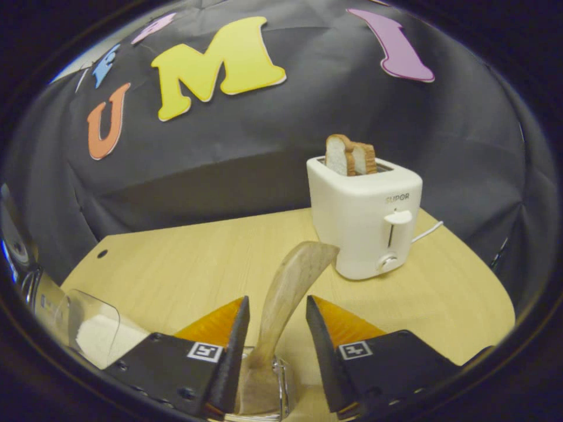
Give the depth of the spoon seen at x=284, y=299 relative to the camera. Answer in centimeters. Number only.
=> 10.2
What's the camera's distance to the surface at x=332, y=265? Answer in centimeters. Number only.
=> 28.7
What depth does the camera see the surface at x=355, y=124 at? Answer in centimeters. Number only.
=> 33.4
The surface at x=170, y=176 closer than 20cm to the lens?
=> No
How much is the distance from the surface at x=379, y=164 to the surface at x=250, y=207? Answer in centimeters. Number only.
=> 33.6
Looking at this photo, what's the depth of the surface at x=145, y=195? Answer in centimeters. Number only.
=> 49.5
